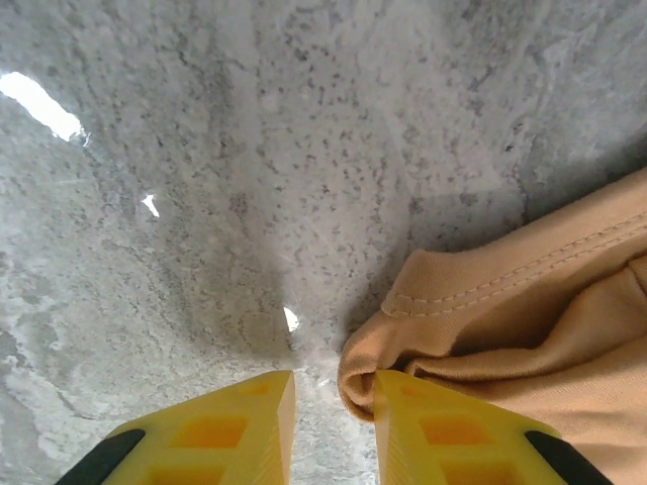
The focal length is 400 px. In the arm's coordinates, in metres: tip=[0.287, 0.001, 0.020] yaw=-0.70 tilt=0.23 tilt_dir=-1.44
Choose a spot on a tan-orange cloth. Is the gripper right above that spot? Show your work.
Tan-orange cloth: at (527, 322)
Spot straight below the gripper: (332, 386)
Error right in the image: about 0.045 m
Error up in the image: about 0.015 m
Image right, in the arm's axes = (cos(yaw), sin(yaw)) = (cos(-0.70), sin(-0.70)) = (0.765, -0.644)
Image up, in the arm's axes = (-sin(yaw), cos(yaw)) = (0.644, 0.765)
Move = error right * image right + error up * image up = 0.045 * (0.765, -0.644) + 0.015 * (0.644, 0.765) = (0.044, -0.018) m
Target = tip + move = (0.287, 0.001) + (0.044, -0.018) = (0.331, -0.017) m
Length of the move = sqrt(0.044^2 + (-0.018)^2) = 0.048 m
Lined up (within 0.02 m)? 0.048 >= 0.02, so no
